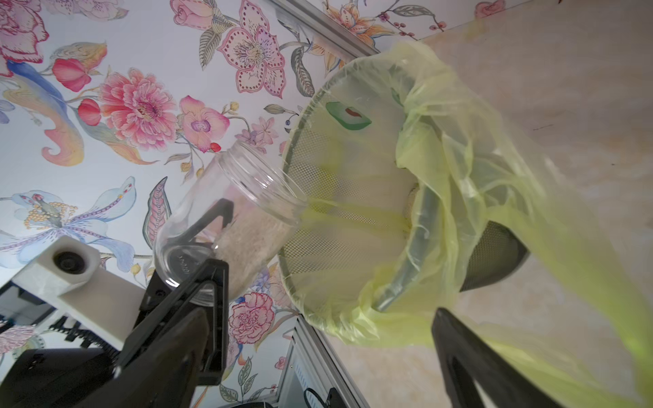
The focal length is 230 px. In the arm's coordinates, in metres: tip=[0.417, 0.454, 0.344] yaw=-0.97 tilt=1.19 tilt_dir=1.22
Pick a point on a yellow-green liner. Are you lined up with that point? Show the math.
Yellow-green liner: at (459, 176)
Going straight down, the gripper lands at: (550, 309)
Error right in the picture ~ 0.039 m, ignoring height (the point only appears left of the landing spot because of the viewpoint)
Error up in the picture ~ 0.068 m
Picture right, in the arm's axes = (cos(yaw), sin(yaw)) = (cos(-0.97), sin(-0.97)) = (0.565, -0.825)
Picture up, in the arm's axes = (-sin(yaw), cos(yaw)) = (0.825, 0.565)
Move = error right * picture right + error up * picture up = 0.039 * (0.565, -0.825) + 0.068 * (0.825, 0.565) = (0.078, 0.006) m
Target = tip + move = (0.417, 0.454) + (0.078, 0.006) = (0.495, 0.460) m
Distance to move = sqrt(0.078**2 + 0.006**2) = 0.078 m
Lined up (within 0.02 m)? 0.078 >= 0.02, so no
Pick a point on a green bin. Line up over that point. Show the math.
Green bin: at (354, 212)
Going straight down, the gripper lands at: (550, 309)
Error right in the picture ~ -0.156 m
Error up in the picture ~ 0.124 m
Picture right, in the arm's axes = (cos(yaw), sin(yaw)) = (cos(-0.97), sin(-0.97)) = (0.565, -0.825)
Picture up, in the arm's axes = (-sin(yaw), cos(yaw)) = (0.825, 0.565)
Move = error right * picture right + error up * picture up = -0.156 * (0.565, -0.825) + 0.124 * (0.825, 0.565) = (0.014, 0.199) m
Target = tip + move = (0.417, 0.454) + (0.014, 0.199) = (0.431, 0.653) m
Distance to move = sqrt(0.014**2 + 0.199**2) = 0.199 m
Lined up to begin with (within 0.02 m)? 0.199 >= 0.02, so no
